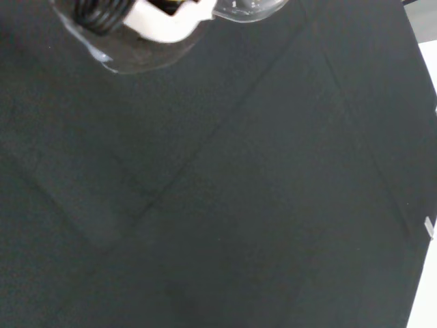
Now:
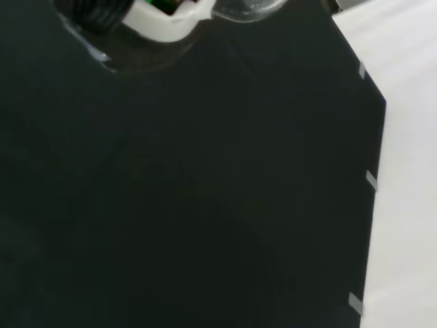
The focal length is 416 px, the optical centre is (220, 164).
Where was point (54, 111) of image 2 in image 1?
[150, 95]
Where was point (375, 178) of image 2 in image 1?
[432, 225]
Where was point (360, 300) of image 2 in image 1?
out of view
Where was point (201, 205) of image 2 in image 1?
[266, 220]
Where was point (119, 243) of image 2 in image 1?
[185, 244]
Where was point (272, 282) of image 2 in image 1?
[318, 315]
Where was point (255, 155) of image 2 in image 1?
[325, 178]
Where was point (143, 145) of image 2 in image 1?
[223, 147]
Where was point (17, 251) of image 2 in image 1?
[91, 233]
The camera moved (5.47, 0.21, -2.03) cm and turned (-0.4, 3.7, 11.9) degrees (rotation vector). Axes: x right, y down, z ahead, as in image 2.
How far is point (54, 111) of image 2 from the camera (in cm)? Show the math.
Same point in image 1: (150, 95)
Lens distortion: small
Without the rotation = (150, 95) rotated by (0.4, -3.7, -11.9) degrees = (109, 110)
Shift in x = 109 - 54 = 55 px
Pixels from centre = 109 - 220 = -111 px
Depth = (focal length * move right - pixels from centre * move ahead) / shift = (416 * 5.47 - (-111) * (-2.03)) / 55 = (2275.52 - 225.33) / 55 = 2050.19 / 55 = 37.3 cm
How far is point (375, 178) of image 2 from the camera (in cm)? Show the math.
Same point in image 1: (432, 225)
Lens distortion: small
Without the rotation = (432, 225) rotated by (0.4, -3.7, -11.9) degrees = (407, 179)
Shift in x = 407 - 375 = 32 px
Pixels from centre = 407 - 220 = 187 px
Depth = (focal length * move right - pixels from centre * move ahead) / shift = (416 * 5.47 - 187 * (-2.03)) / 32 = (2275.52 - (-379.61)) / 32 = 2655.13 / 32 = 83.0 cm
